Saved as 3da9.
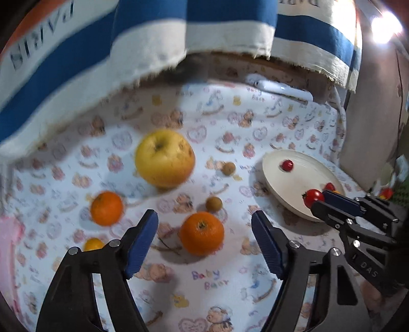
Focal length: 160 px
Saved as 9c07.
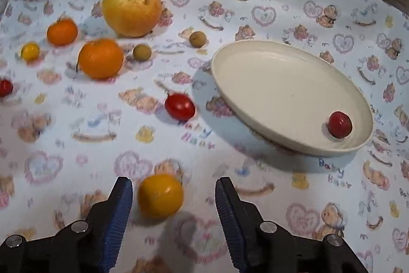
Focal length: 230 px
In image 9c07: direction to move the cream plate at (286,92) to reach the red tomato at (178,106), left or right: left
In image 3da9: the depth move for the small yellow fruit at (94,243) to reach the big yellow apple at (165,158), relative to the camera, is farther
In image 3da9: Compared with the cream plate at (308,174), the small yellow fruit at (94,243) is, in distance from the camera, closer.
